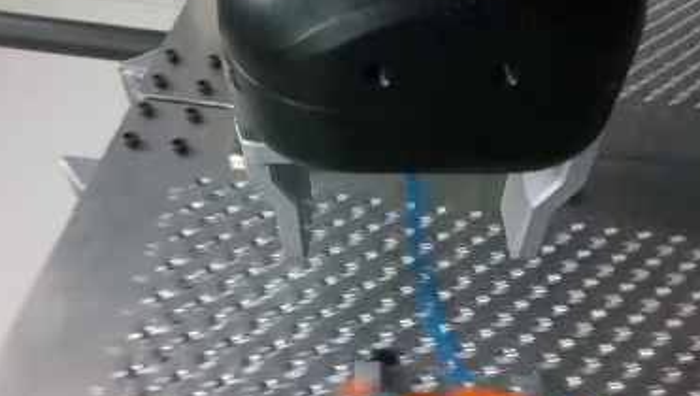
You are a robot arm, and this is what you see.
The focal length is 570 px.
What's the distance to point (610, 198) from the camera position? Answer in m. around 0.354 metres
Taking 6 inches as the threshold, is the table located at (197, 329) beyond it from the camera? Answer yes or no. yes
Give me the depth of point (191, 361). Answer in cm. around 26.4 centimetres
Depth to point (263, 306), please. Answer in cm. around 28.5 centimetres
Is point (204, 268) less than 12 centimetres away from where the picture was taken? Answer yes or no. no
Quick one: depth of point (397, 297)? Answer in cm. around 29.4 centimetres
